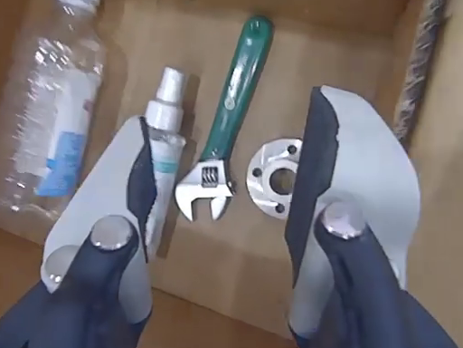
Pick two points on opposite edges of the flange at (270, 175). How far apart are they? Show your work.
Real span ≈ 5.2 cm
Endpoints: (263, 211), (278, 138)
Apparent span = sqrt((278 - 263)^2 + (211 - 138)^2) = 75 px
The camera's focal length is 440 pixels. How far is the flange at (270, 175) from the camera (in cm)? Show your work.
Depth = focal length * real span / apparent span = 440 * 5.2 / 75 = 30.5 cm
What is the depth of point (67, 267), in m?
0.08
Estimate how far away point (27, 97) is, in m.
0.31
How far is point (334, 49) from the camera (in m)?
0.30
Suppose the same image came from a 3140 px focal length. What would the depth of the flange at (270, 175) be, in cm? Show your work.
Depth = focal length * real span / apparent span = 3140 * 5.2 / 75 = 217.7 cm
